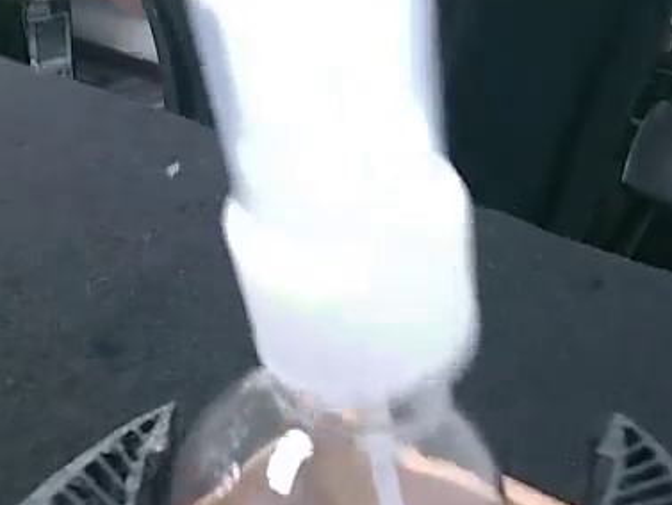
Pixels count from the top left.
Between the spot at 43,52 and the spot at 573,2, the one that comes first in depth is the spot at 573,2.
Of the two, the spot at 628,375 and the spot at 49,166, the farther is the spot at 49,166.
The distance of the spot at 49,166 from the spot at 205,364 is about 6 inches.
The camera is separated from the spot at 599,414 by 10 inches.
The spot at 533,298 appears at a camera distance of 11 inches.
